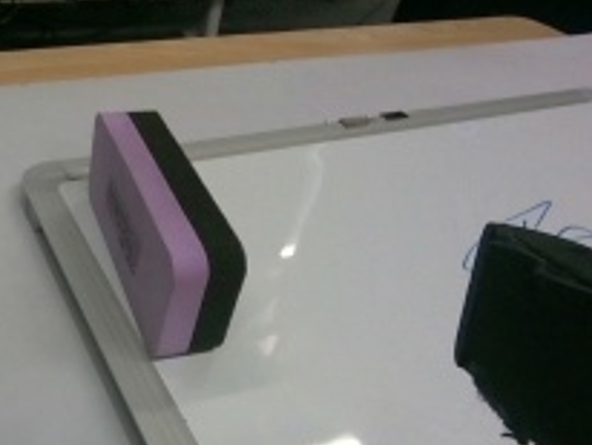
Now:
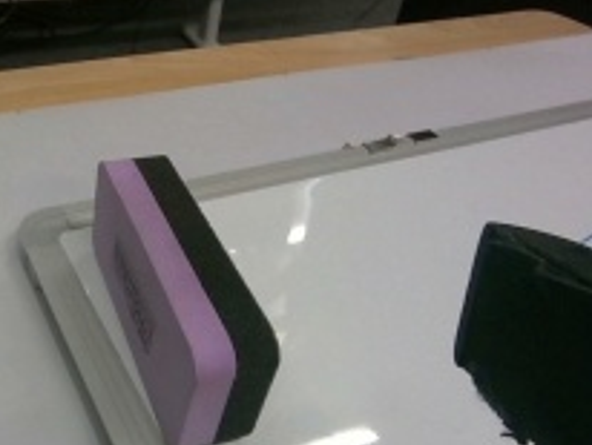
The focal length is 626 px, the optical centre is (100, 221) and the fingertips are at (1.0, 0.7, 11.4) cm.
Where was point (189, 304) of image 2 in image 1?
[171, 223]
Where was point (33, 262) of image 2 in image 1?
[34, 206]
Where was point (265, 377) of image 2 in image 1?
[234, 284]
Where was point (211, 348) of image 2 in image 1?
[187, 256]
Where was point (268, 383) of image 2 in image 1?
[237, 290]
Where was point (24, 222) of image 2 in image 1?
[27, 173]
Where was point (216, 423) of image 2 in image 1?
[191, 328]
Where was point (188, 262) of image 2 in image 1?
[171, 192]
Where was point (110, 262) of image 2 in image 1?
[103, 201]
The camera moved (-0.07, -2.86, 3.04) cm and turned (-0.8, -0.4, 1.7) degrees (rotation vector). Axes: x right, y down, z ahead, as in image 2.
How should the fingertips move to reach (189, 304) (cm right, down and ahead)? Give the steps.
Same point in image 1: (171, 223)
Lens distortion: small
Without the rotation = (171, 223) rotated by (0.8, 0.4, -1.7) degrees = (175, 212)
Shift in y = 212 - 304 = -92 px
Pixels from centre = 212 - 221 = -9 px
Depth = (focal length * move down - pixels from centre * move ahead) / shift = (626 * (-2.86) - (-9) * 3.04) / (-92) = (-1790.36 - (-27.36)) / (-92) = -1763 / (-92) = 19.2 cm
Right of the camera = (x - centre x) * depth / focal length = (189 - 100) * 19.2 / 626 = 2.7 cm
Down from the camera = (y - centre y) * depth / focal length = (304 - 221) * 19.2 / 626 = 2.5 cm
Offset = (right, down, depth) - fingertips = (2.7, 2.5, 19.2) - (1.0, 0.7, 11.4) = (1.7, 1.8, 7.8) cm
Between the fingers? no
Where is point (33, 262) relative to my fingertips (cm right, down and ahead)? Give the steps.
Same point in image 1: (34, 206)
Lens distortion: small
Without the rotation = (34, 206) rotated by (0.8, 0.4, -1.7) degrees = (38, 199)
Shift in y = 199 - 262 = -63 px
Pixels from centre = 199 - 221 = -22 px
Depth = (focal length * move down - pixels from centre * move ahead) / shift = (626 * (-2.86) - (-22) * 3.04) / (-63) = (-1790.36 - (-66.88)) / (-63) = -1723.48 / (-63) = 27.4 cm
Right of the camera = (x - centre x) * depth / focal length = (33 - 100) * 27.4 / 626 = -2.9 cm
Down from the camera = (y - centre y) * depth / focal length = (262 - 221) * 27.4 / 626 = 1.8 cm
Offset = (right, down, depth) - fingertips = (-2.9, 1.8, 27.4) - (1.0, 0.7, 11.4) = (-3.9, 1.1, 16.0) cm
Between the fingers? no
